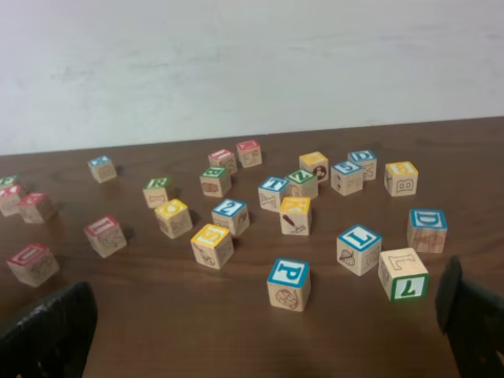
<question>After a horizontal flip of this photo, the gripper would be on which side of the yellow-faced cube near [210, 242]: left or right?</question>
<answer>Left</answer>
<question>With the origin at the yellow block near [294, 204] and x increasing to the left in the image, is the yellow-faced cube near [210, 242]'s x coordinate positive or negative?</question>
<answer>Positive</answer>
